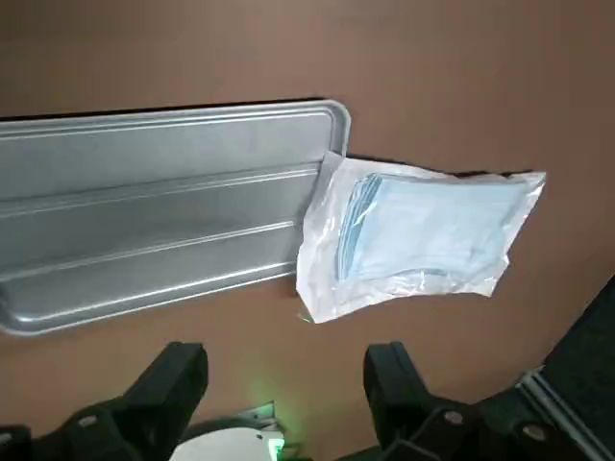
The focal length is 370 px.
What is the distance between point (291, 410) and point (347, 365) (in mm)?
99

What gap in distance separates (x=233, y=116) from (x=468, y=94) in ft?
0.58

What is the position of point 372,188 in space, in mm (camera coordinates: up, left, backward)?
(35, -47, -285)

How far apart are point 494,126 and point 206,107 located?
23.3 cm

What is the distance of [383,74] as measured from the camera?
0.24 meters

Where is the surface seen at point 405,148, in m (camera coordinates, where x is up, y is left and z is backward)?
(0.067, -0.074, -0.288)

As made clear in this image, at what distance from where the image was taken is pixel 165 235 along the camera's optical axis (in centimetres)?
25.5

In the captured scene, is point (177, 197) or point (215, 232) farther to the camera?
point (215, 232)

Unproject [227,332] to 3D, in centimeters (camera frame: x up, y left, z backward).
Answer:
(-9.1, 7.7, -34.3)

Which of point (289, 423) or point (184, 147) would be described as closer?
point (184, 147)

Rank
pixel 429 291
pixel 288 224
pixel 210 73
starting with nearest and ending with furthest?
pixel 210 73 < pixel 288 224 < pixel 429 291

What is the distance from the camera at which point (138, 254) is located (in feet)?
0.84

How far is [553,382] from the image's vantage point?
76.6 cm

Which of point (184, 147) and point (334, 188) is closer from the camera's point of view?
point (184, 147)

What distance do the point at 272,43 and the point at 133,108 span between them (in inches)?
3.33

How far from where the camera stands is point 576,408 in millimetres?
733

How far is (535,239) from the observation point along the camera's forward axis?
44.7 cm

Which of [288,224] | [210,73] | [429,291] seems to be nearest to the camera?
[210,73]

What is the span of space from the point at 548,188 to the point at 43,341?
1.581 ft

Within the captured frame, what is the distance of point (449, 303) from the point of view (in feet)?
1.52

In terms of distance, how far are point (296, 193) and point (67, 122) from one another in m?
0.14

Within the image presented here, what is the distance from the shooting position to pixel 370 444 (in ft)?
2.23

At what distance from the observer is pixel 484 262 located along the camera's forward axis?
0.38 m
